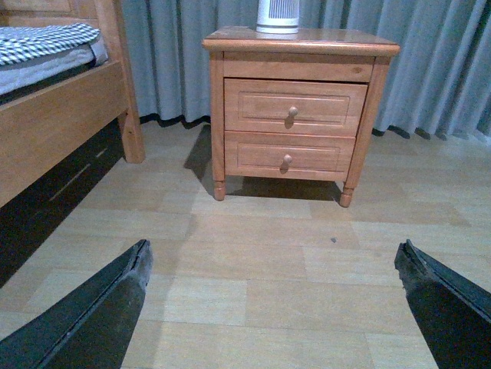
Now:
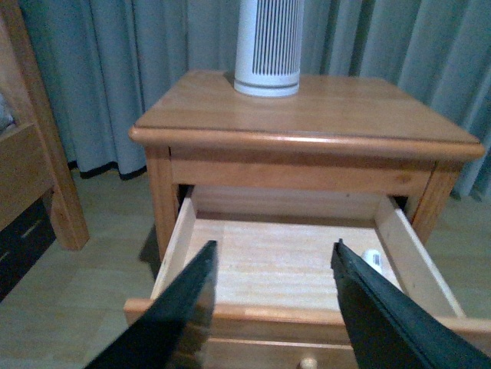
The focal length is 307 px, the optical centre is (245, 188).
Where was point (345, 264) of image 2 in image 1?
on the gripper
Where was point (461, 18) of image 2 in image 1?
out of view
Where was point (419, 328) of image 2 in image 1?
on the gripper
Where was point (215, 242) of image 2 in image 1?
on the gripper
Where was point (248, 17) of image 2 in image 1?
out of view
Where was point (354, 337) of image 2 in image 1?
on the gripper
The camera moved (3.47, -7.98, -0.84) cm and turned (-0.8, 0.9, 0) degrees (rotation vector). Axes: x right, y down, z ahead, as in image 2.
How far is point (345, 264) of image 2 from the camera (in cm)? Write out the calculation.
Same point in image 1: it moves with the camera, so can't triangulate
Estimated depth ≈ 8.9 cm
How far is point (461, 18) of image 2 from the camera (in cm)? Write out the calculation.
Same point in image 1: out of view, so can't triangulate
Estimated depth ≈ 87.4 cm
